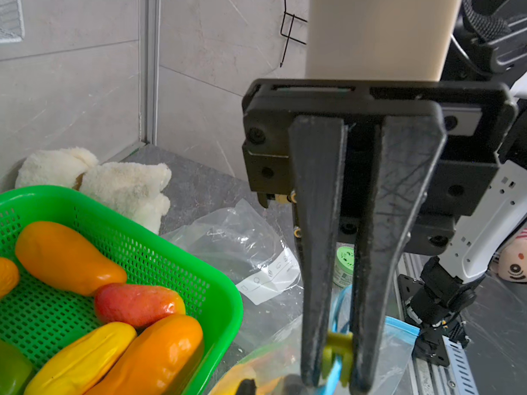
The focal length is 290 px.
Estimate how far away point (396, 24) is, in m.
0.10
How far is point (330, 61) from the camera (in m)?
0.11
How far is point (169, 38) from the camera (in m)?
0.71
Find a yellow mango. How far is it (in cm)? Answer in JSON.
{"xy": [82, 361], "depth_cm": 31.6}
